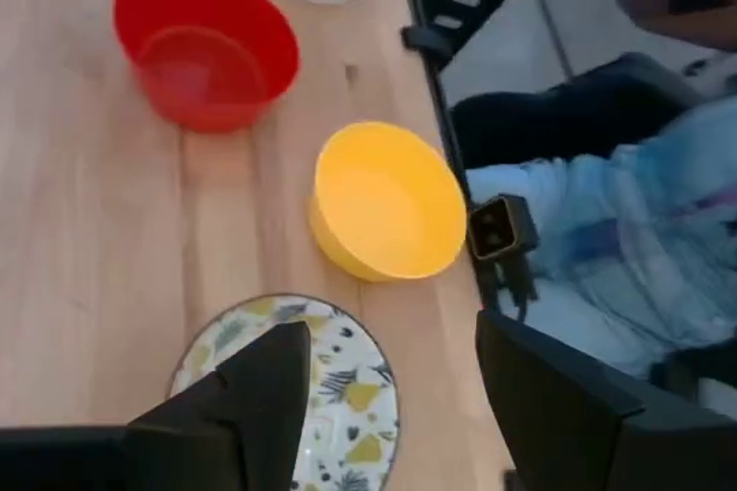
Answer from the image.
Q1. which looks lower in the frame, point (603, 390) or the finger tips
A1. Point (603, 390)

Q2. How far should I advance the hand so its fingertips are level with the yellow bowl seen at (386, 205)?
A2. 24.6cm

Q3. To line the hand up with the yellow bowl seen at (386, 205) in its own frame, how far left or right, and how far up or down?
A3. 1.9cm right, 3.1cm down

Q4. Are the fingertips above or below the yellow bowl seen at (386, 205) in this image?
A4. Below

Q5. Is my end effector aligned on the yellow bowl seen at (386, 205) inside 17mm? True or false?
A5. False

